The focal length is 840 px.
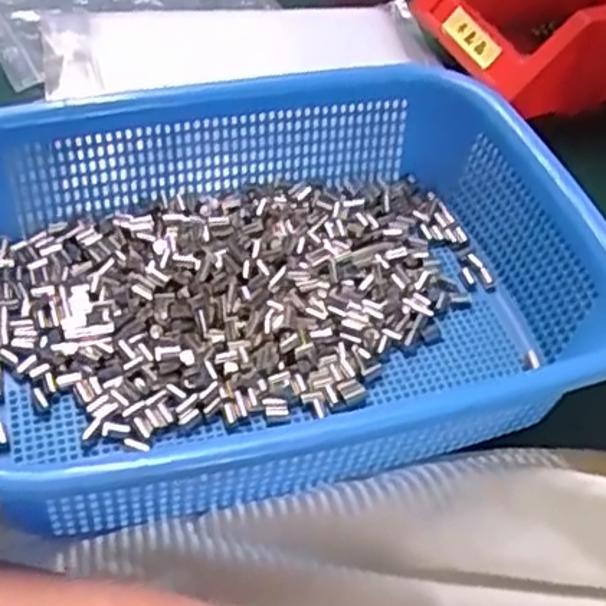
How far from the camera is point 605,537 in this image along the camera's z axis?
0.309 metres

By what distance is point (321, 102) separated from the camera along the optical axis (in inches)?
17.02

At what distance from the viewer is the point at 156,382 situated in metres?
0.369

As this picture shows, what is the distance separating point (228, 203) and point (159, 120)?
0.186ft

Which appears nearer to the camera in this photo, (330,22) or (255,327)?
(255,327)

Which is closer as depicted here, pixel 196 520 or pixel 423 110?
pixel 196 520

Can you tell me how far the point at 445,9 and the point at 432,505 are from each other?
0.361 m

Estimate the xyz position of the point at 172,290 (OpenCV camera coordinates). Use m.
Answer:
(-0.061, -0.006, 0.392)

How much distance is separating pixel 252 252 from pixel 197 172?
0.187 feet

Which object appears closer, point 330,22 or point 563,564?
point 563,564

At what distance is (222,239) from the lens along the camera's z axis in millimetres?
415

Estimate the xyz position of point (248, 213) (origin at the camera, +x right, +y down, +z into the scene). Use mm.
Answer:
(-28, -46, 427)

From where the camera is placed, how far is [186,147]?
1.385 ft

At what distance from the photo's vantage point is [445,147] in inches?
17.63

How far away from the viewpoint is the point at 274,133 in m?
0.432

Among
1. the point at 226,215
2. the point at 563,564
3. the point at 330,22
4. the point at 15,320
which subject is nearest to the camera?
the point at 563,564

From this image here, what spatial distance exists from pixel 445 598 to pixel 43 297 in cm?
22.0

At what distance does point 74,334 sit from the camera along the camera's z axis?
0.377 meters

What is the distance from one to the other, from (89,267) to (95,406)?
0.258 feet

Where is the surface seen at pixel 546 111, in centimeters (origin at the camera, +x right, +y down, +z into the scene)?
(15.3, -12.1, 52.3)

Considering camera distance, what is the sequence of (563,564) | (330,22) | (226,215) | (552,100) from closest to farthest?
(563,564) < (226,215) < (552,100) < (330,22)

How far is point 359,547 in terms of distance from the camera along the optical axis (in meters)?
0.317

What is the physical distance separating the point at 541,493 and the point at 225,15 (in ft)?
1.278
